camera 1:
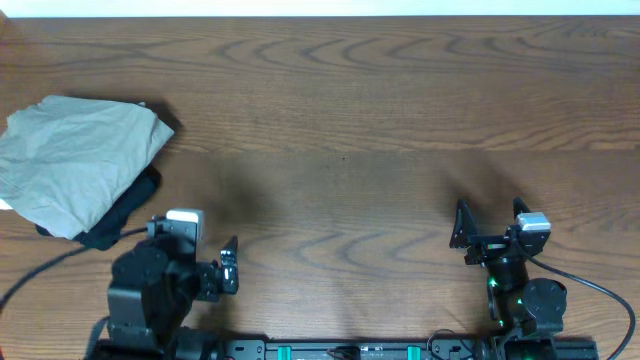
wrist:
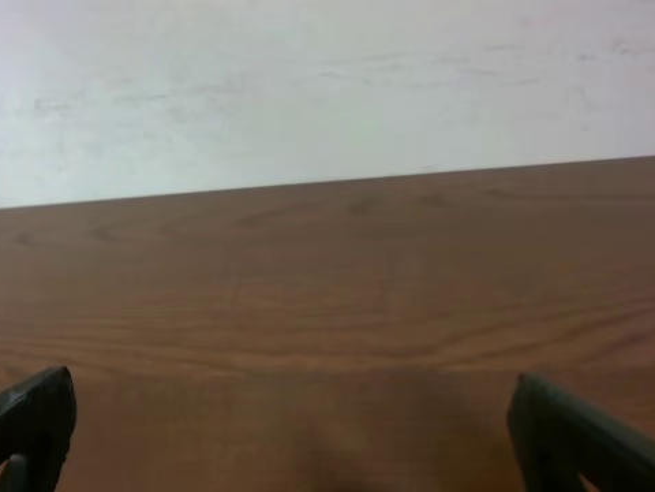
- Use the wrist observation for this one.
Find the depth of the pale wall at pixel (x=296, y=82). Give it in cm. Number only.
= 54.8
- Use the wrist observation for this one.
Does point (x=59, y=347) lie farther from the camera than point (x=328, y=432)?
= Yes.
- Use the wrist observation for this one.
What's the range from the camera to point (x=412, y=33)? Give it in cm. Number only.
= 51.5
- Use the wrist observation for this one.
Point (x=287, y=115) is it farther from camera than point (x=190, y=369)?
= Yes.
